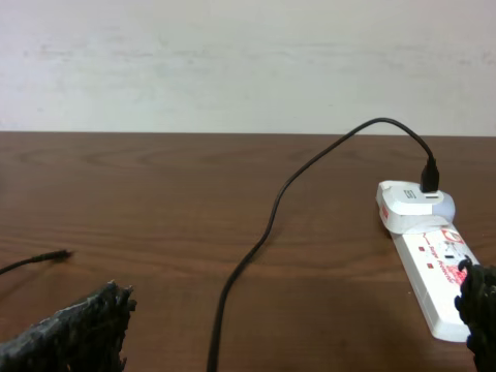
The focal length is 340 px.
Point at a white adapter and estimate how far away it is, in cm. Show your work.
Pixel: (416, 213)
Edge pixels: (405, 269), (464, 243)
Size in the image = sqrt((464 - 405)^2 + (269 - 243)^2) = 64 px
Actual size: about 6.2 cm
Depth = focal length * actual size / size in the image = 340 * 6.2 / 64 = 32.9 cm
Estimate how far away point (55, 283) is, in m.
0.31
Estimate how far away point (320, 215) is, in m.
0.41
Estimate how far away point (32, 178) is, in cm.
48.2
